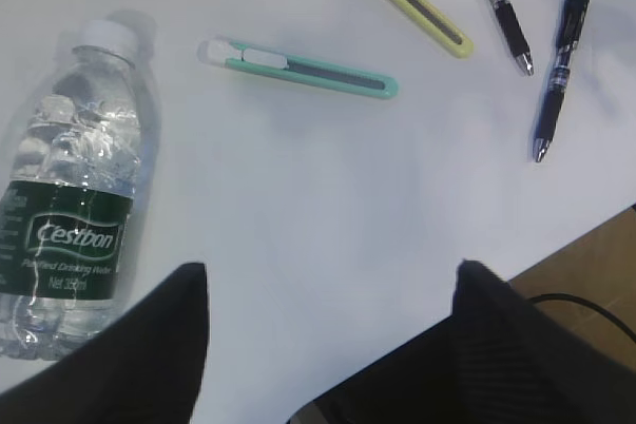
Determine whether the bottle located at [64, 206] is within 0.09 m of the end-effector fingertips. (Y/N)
N
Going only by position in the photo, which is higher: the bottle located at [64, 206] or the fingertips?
the bottle located at [64, 206]
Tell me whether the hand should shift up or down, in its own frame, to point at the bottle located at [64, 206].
down
